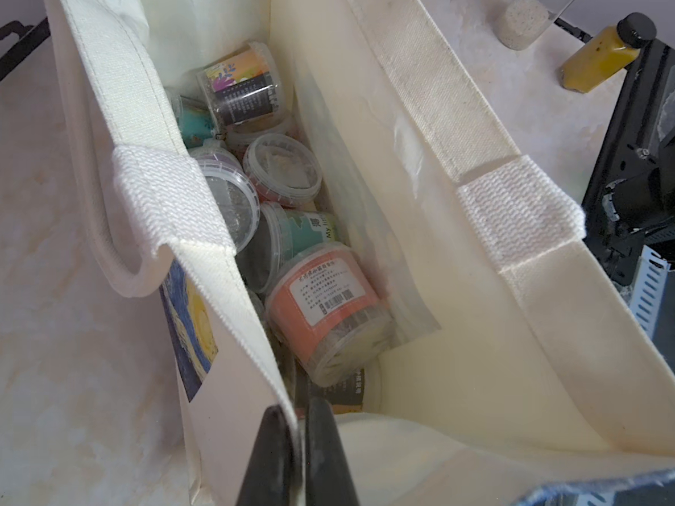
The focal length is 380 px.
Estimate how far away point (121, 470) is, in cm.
36.0
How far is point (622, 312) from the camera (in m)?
0.141
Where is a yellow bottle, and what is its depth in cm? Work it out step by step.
Pixel: (613, 48)
Edge pixels: (595, 36), (619, 69)
Size in the image = √((619 - 595)² + (69 - 36)²) = 41 px
Physical size ≈ 5.3 cm
Depth = focal length × physical size / size in the image = 380 × 5.3 / 41 = 49.1 cm
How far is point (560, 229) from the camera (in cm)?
15.4
